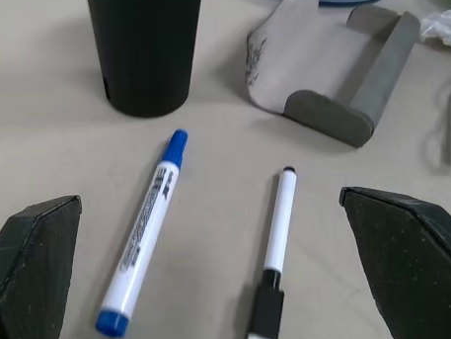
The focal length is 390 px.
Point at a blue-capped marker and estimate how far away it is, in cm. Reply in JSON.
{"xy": [120, 298], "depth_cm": 16.8}
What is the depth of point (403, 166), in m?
0.238
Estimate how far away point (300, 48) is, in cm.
31.3
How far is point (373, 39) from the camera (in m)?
0.335
